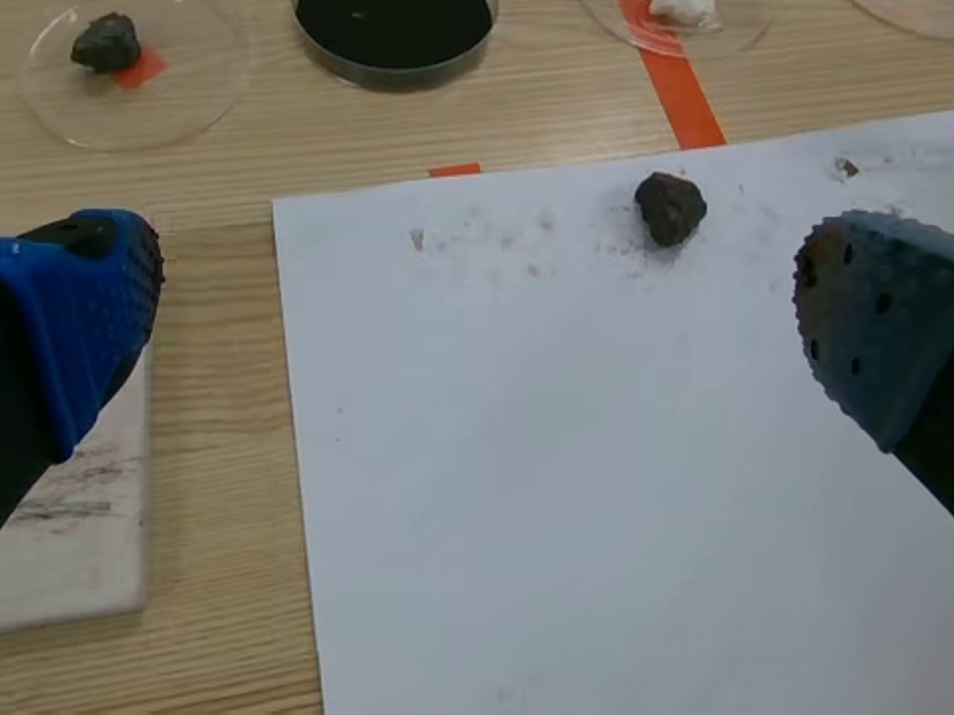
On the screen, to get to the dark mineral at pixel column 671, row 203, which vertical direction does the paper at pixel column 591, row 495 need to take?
up
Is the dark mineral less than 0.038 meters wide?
Yes.
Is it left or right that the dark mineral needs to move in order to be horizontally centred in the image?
left
